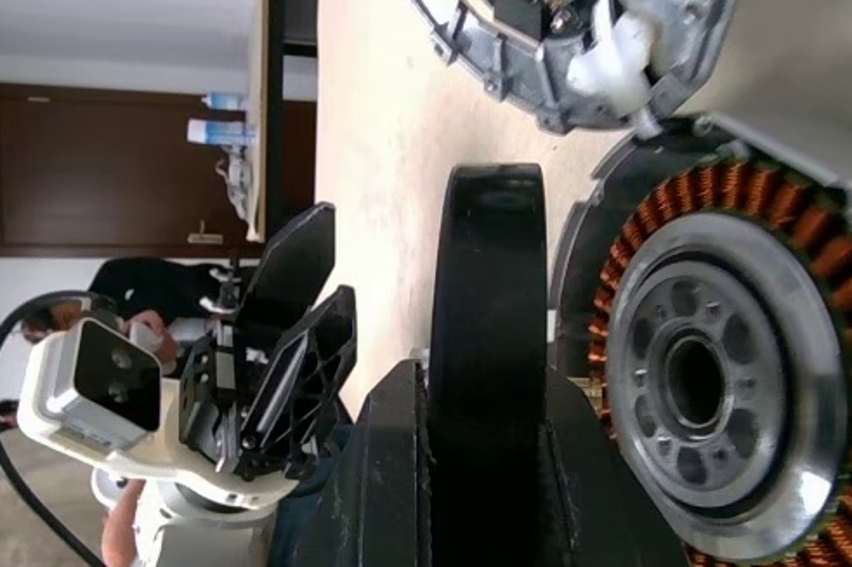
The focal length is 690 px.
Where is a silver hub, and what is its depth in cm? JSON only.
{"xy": [698, 380], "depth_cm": 12.1}
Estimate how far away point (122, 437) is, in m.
0.252
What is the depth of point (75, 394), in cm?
23.6
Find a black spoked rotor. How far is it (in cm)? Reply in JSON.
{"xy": [486, 380], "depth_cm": 7.6}
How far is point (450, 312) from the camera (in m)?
0.080
